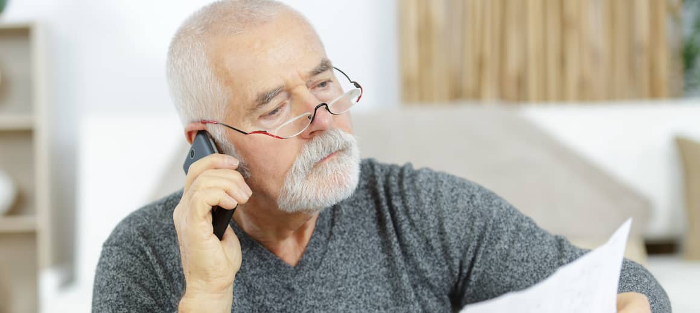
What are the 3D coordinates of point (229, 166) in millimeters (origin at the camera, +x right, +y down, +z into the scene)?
(-185, 16, 972)

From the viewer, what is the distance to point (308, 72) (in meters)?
1.00

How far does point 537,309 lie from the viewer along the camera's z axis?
69 centimetres

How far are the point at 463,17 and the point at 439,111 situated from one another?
2.71 feet

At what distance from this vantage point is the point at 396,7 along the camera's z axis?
2.72 meters

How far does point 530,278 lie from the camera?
103cm

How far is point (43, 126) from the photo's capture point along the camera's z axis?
2.64 m

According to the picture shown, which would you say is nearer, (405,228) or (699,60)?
(405,228)

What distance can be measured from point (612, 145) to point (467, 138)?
47 cm

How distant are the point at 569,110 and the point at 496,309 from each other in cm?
148

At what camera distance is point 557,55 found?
2613 millimetres

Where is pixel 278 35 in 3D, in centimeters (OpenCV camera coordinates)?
(-11, -19, 100)

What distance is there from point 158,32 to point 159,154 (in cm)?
103

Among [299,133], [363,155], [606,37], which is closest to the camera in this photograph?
[299,133]

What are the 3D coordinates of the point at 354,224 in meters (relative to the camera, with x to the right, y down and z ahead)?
(0.01, 0.12, 1.15)

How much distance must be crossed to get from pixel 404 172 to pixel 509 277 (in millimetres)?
265

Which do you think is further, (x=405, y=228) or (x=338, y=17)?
(x=338, y=17)

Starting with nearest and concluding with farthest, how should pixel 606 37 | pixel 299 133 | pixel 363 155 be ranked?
pixel 299 133 → pixel 363 155 → pixel 606 37

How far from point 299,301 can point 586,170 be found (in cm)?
115

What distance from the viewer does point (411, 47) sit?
2.64 m

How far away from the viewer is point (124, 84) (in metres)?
2.84

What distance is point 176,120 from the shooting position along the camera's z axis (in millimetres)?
2029
